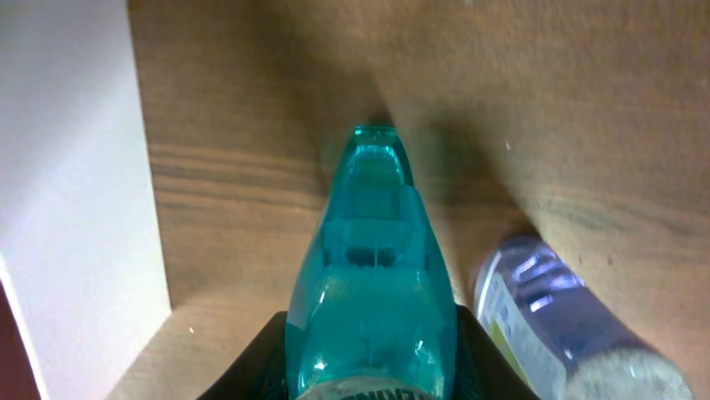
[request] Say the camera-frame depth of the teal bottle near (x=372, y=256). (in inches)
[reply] roughly 2.9 inches
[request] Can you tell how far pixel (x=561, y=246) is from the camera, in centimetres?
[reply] roughly 20.9 centimetres
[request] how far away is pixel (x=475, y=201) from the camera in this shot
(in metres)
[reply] roughly 0.201 metres
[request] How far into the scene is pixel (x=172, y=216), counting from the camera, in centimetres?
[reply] roughly 20.8 centimetres
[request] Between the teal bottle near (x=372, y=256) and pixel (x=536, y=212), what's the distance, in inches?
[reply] roughly 6.4 inches
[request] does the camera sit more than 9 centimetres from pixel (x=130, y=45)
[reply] yes
